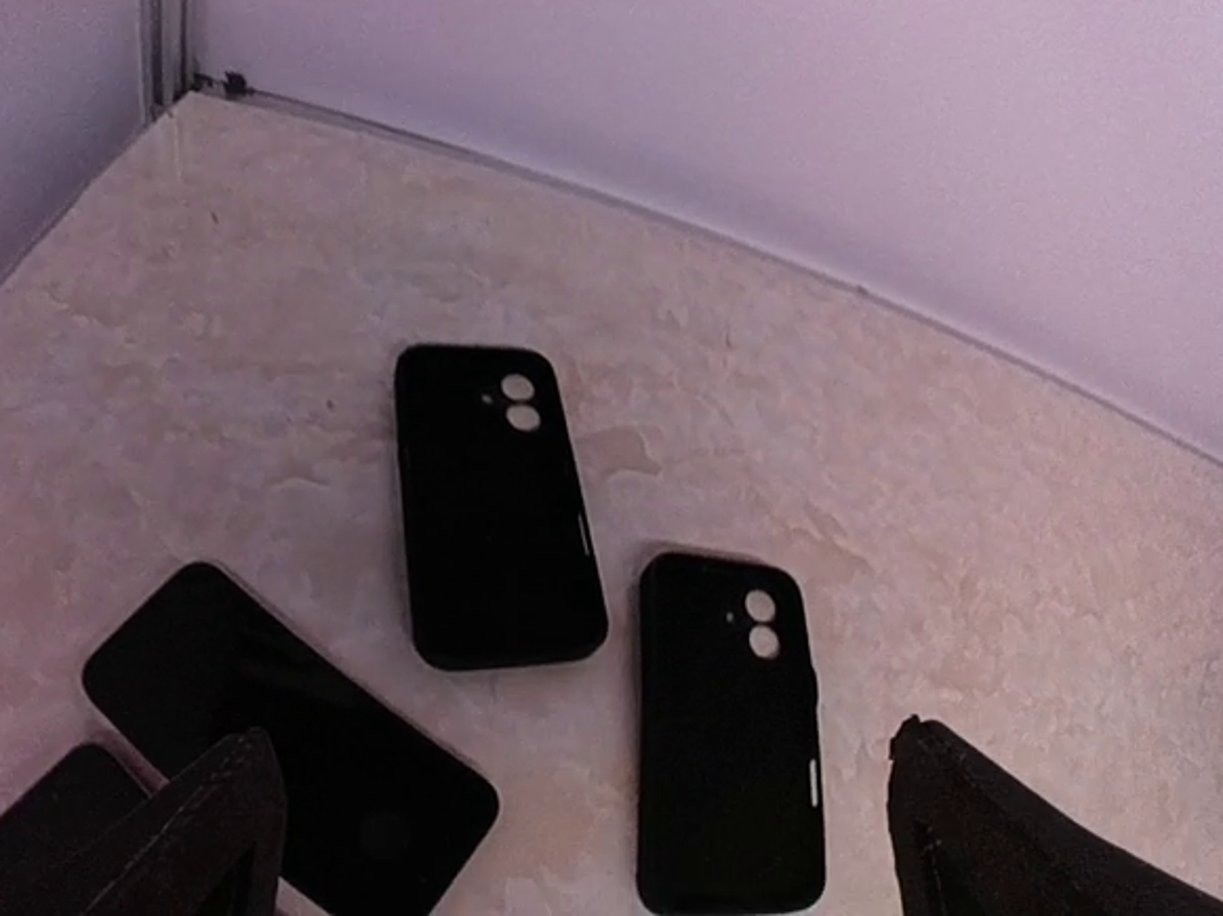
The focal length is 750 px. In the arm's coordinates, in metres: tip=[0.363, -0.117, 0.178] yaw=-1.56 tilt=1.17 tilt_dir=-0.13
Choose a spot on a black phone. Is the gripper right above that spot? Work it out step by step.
Black phone: at (390, 815)
Where the gripper would land: (432, 864)
Offset right in the image: about -0.015 m
Offset up in the image: about 0.016 m
Image right, in the arm's axes = (cos(yaw), sin(yaw)) = (cos(-1.56), sin(-1.56)) = (0.011, -1.000)
Image up, in the arm's axes = (-sin(yaw), cos(yaw)) = (1.000, 0.011)
Move = offset right * image right + offset up * image up = -0.015 * (0.011, -1.000) + 0.016 * (1.000, 0.011) = (0.016, 0.015) m
Target = tip + move = (0.363, -0.117) + (0.016, 0.015) = (0.379, -0.102) m
Distance to move = sqrt(0.016^2 + 0.015^2) = 0.022 m
Lined up (within 0.02 m)? 0.022 >= 0.02, so no
